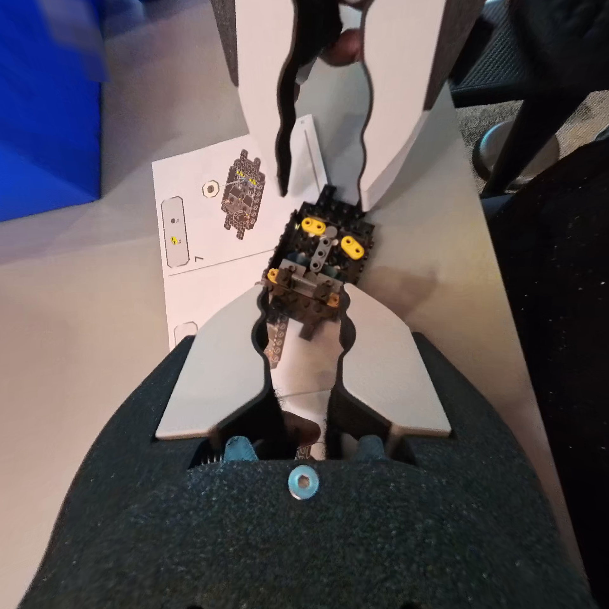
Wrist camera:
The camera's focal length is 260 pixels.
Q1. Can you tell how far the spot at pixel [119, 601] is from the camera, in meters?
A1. Roughly 0.037 m

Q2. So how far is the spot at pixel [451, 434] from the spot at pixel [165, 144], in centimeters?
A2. Roughly 26.1 cm

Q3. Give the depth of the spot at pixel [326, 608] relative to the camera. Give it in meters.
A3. Roughly 0.036 m

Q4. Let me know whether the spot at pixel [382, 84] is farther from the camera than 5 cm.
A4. Yes

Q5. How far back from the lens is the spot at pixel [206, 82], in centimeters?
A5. Roughly 21.0 cm

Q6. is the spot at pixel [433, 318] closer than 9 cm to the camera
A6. No

